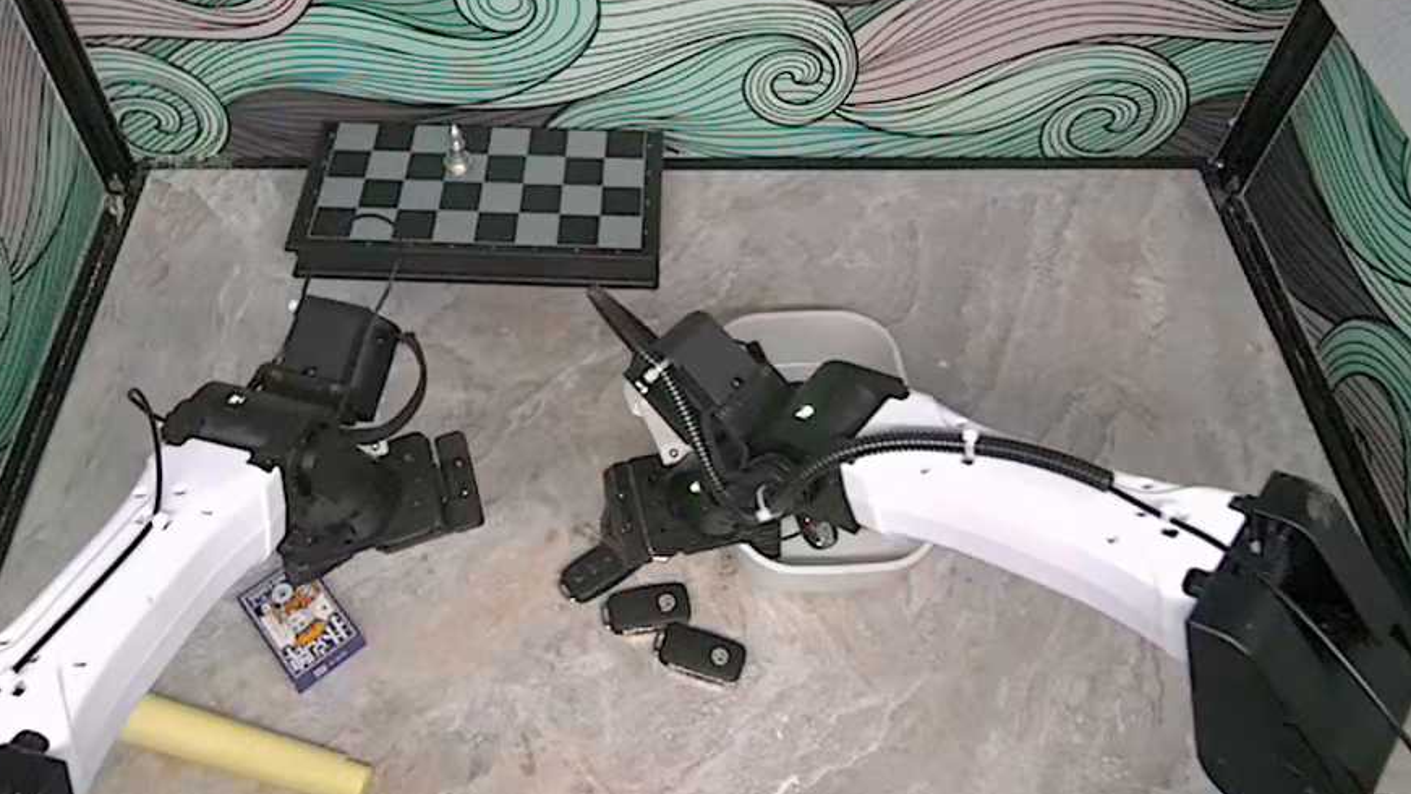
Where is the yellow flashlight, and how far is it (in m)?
(188, 736), 0.841 m
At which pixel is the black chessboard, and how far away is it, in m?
(548, 204), 1.153 m
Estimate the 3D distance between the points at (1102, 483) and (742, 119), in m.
0.752
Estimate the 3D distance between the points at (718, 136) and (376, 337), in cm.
63.2
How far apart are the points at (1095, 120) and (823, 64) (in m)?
0.304
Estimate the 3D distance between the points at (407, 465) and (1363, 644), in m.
0.531
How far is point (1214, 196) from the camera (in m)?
1.228
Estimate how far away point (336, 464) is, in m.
0.632
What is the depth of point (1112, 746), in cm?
86.1
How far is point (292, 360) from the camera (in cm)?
67.8
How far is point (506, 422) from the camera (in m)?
1.037
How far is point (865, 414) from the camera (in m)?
0.614
